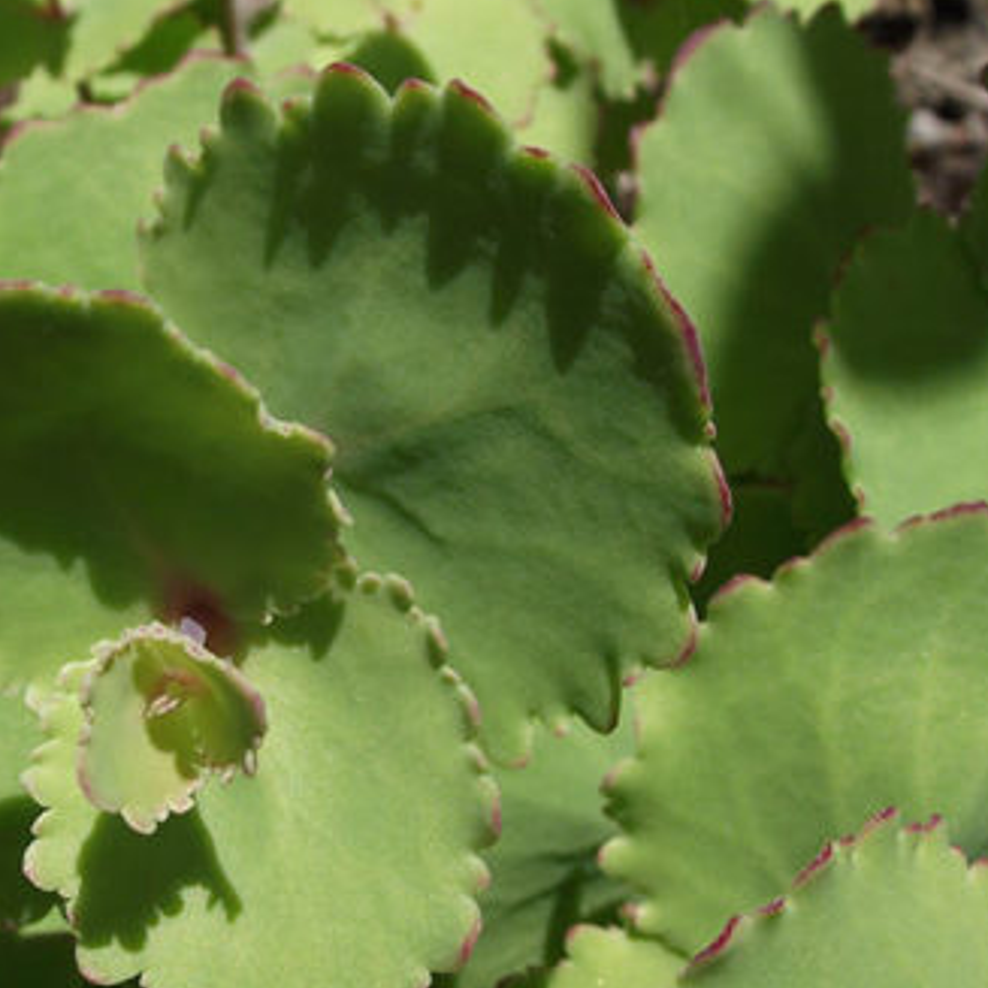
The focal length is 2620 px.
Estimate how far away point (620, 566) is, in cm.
13.6
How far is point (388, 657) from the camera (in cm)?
13.8
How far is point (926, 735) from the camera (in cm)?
15.1
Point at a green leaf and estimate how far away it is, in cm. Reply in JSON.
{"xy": [460, 379], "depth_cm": 13.6}
